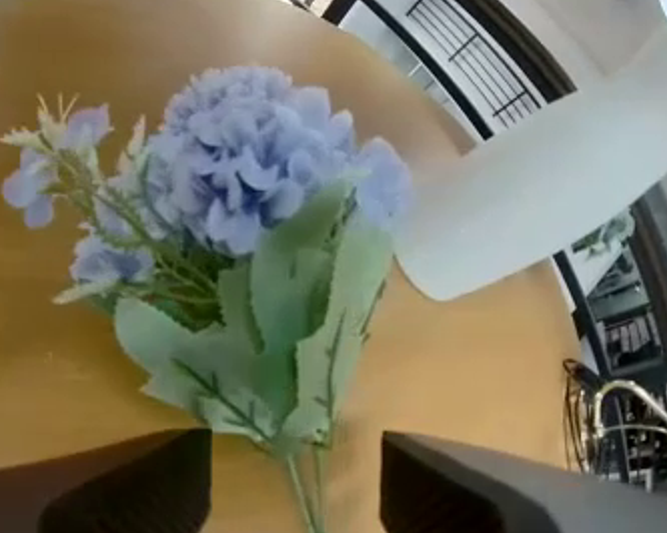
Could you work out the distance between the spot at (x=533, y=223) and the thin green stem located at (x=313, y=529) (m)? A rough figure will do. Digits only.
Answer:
0.19
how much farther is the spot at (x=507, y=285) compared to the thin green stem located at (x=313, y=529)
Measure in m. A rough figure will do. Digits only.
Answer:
0.21
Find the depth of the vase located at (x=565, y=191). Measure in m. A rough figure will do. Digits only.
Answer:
0.15
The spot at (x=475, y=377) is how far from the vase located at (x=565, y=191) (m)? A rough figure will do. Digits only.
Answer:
0.14
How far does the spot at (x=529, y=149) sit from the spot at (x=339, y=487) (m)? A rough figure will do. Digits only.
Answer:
0.21
